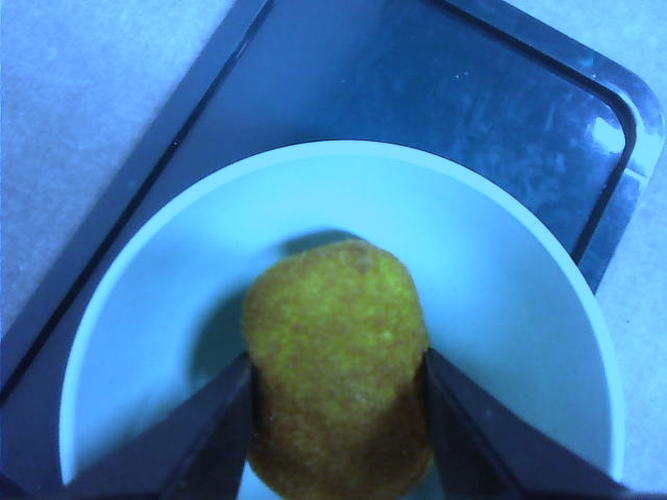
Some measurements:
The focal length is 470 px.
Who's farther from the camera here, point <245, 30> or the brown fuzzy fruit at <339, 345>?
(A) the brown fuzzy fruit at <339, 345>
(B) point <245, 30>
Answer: B
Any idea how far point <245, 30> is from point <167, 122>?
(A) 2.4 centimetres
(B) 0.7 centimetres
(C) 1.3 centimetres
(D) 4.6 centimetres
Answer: D
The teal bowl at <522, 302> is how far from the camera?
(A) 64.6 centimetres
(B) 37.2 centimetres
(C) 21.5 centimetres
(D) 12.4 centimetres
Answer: D
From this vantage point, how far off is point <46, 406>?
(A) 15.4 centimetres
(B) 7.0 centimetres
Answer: A
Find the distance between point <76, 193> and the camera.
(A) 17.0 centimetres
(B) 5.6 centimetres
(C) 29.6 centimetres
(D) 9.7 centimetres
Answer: A
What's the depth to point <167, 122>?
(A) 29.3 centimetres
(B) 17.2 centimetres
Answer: B
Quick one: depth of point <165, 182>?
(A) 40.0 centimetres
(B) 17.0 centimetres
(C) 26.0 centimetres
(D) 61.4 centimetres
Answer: B
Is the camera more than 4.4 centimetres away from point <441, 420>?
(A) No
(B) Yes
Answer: B
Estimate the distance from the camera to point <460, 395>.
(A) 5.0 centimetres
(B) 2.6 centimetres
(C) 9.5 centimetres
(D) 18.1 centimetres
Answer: C
